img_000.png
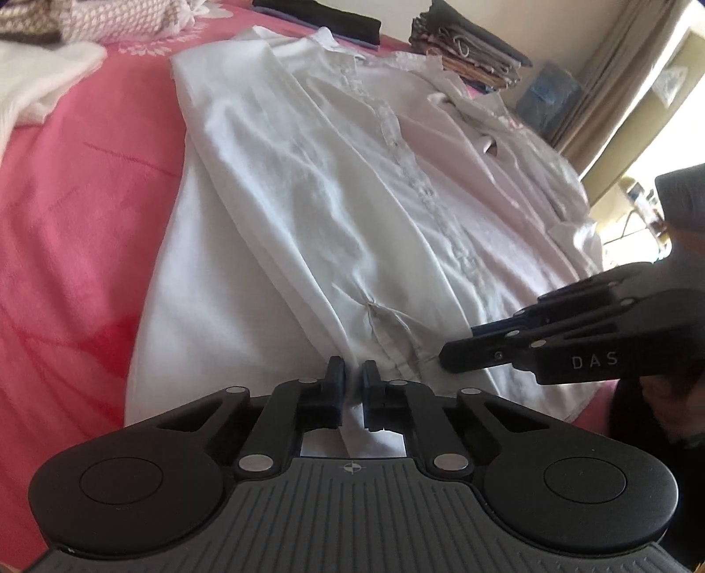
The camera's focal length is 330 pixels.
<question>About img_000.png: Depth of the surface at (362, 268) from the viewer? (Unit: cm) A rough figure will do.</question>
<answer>20</answer>
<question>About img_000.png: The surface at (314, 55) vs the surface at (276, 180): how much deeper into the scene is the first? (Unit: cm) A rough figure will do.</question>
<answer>17</answer>
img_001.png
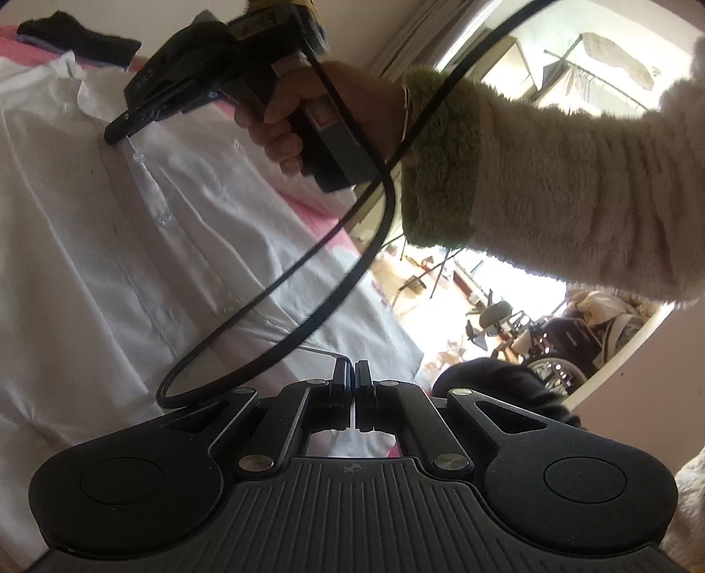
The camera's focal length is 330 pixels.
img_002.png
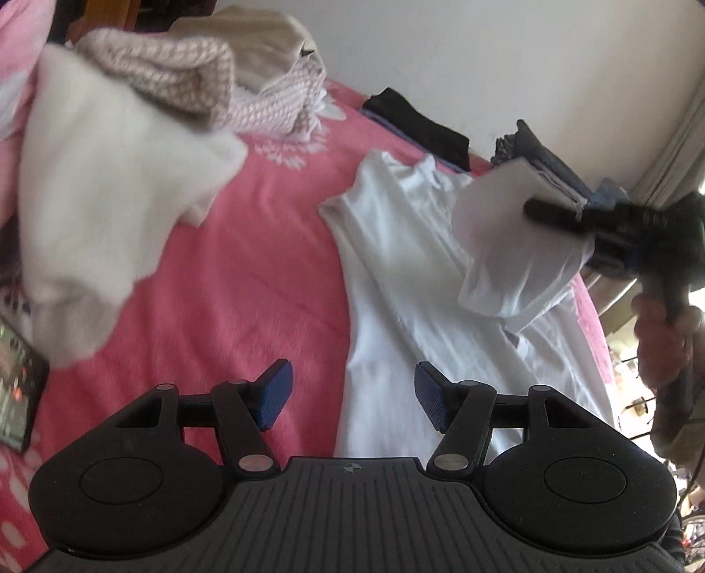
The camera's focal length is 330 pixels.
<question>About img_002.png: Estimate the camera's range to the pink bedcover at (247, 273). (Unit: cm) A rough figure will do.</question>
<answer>27</answer>
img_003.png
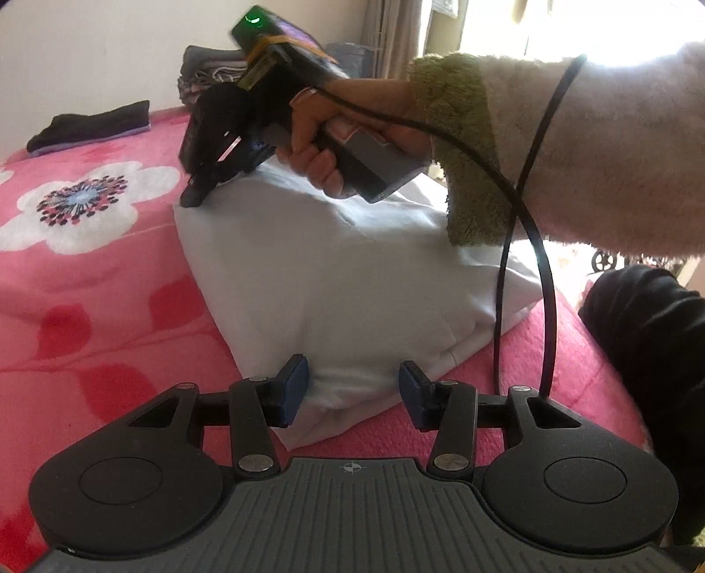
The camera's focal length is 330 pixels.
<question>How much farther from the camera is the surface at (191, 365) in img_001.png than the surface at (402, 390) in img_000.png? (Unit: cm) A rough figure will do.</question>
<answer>5</answer>
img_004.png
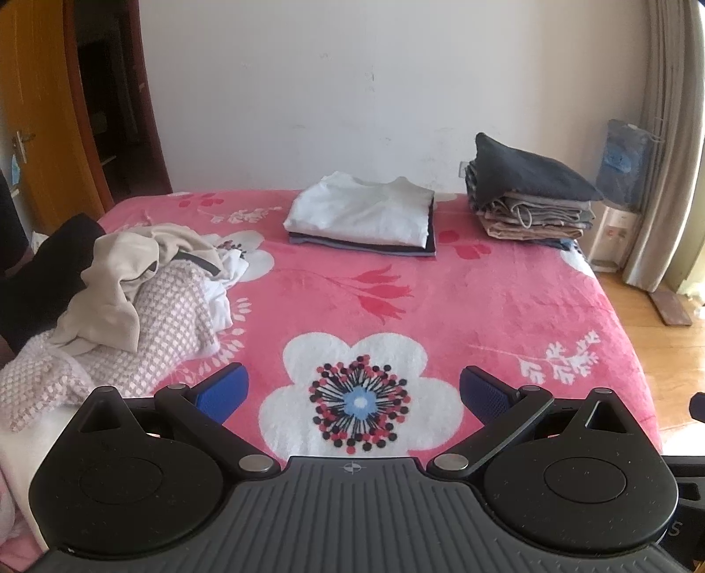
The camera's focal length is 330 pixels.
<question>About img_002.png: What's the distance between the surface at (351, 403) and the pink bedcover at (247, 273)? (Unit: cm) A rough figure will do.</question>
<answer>13</answer>
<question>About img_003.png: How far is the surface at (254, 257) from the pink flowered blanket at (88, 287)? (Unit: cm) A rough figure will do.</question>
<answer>13</answer>
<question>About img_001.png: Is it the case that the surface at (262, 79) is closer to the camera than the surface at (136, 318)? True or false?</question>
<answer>false</answer>
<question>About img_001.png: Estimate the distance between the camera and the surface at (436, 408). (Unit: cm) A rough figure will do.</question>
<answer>8</answer>
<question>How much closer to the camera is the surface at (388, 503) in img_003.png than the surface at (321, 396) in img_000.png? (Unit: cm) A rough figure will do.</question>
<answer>5</answer>
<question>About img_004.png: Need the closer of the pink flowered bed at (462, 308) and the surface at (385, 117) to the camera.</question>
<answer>pink flowered bed at (462, 308)</answer>
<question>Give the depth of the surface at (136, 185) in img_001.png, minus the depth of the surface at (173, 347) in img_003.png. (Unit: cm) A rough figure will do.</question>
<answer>4</answer>
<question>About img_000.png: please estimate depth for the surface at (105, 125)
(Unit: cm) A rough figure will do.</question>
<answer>18</answer>
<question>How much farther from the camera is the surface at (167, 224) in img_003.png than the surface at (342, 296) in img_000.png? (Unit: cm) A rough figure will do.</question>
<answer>8</answer>
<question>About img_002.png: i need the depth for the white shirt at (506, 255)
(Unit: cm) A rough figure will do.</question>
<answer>25</answer>
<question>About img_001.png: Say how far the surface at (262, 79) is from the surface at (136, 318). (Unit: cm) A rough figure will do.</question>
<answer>16</answer>
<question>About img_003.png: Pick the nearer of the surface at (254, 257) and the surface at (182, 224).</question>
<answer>surface at (254, 257)</answer>
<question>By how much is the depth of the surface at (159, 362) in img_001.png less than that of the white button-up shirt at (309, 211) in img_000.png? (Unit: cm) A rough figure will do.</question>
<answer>7</answer>
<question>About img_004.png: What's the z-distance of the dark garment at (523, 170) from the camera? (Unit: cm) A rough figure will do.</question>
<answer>56</answer>
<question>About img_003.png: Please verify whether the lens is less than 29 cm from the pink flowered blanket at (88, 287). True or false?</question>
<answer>true</answer>
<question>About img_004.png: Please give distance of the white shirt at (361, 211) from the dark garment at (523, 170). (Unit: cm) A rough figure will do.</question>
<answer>34</answer>
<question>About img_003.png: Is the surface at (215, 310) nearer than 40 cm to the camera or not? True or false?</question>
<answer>true</answer>
